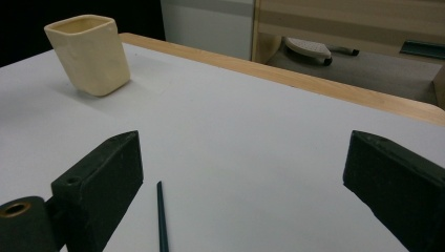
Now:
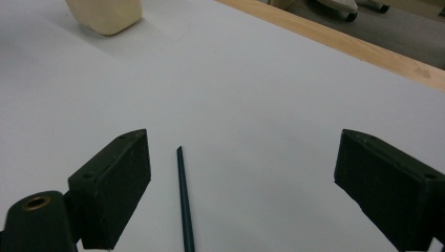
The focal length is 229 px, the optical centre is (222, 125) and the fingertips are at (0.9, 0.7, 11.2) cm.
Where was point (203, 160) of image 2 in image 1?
[181, 191]
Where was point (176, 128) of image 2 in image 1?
[158, 166]
